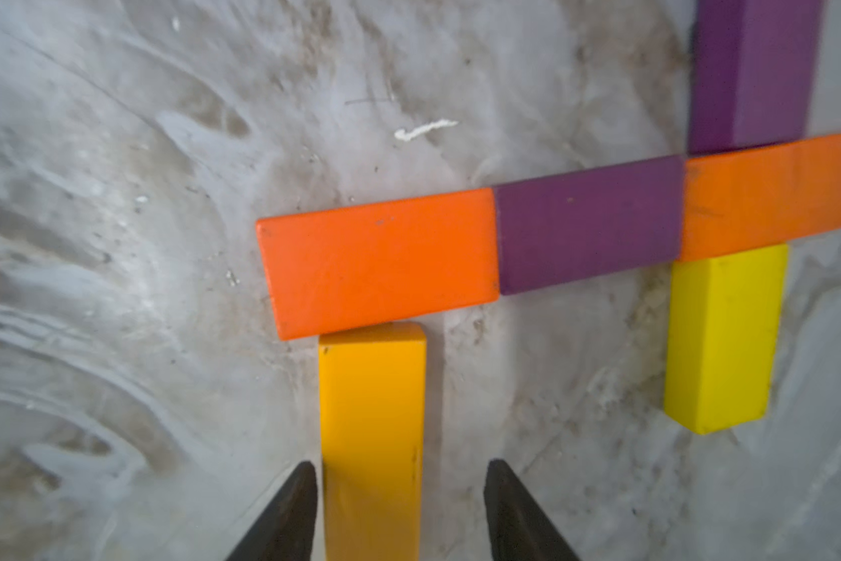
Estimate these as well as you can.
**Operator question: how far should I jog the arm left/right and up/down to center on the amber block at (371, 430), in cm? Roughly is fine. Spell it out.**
one centimetre to the left / one centimetre up

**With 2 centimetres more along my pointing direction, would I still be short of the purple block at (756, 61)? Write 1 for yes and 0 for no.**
1

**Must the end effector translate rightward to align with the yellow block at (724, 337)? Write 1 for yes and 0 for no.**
1

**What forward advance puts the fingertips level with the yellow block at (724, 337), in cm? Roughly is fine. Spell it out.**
three centimetres

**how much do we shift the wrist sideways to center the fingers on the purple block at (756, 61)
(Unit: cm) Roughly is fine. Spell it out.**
ten centimetres to the right

